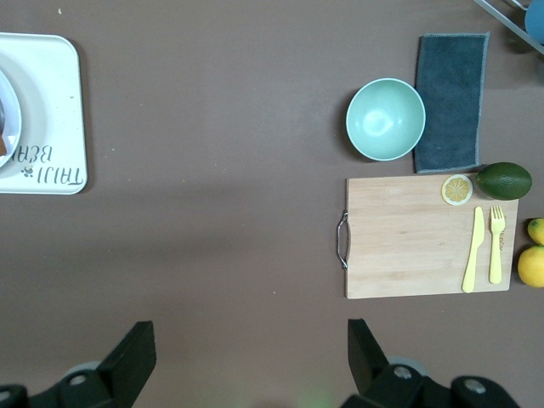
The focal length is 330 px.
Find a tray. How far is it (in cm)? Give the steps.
Position in the image: (40, 64)
Opposite edges: (43, 35), (43, 193)
Size in pixels = 193 - 35 = 158 px
Physical size ≈ 26.5 cm
Depth = focal length · physical size / size in pixels = 330 · 26.5 / 158 = 55.3 cm
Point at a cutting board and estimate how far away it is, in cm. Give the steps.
Position in the image: (409, 248)
Opposite edges: (349, 238), (514, 230)
Size in pixels = √((514 - 349)² + (238 - 230)²) = 165 px
Physical size ≈ 32.4 cm
Depth = focal length · physical size / size in pixels = 330 · 32.4 / 165 = 64.8 cm
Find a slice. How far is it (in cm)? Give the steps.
Position in the image: (456, 187)
Opposite edges: (445, 201), (468, 178)
Size in pixels = √((468 - 445)² + (201 - 178)²) = 33 px
Physical size ≈ 5.8 cm
Depth = focal length · physical size / size in pixels = 330 · 5.8 / 33 = 58.0 cm
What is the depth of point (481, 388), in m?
0.09
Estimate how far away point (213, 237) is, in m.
0.61
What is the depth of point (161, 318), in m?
0.64
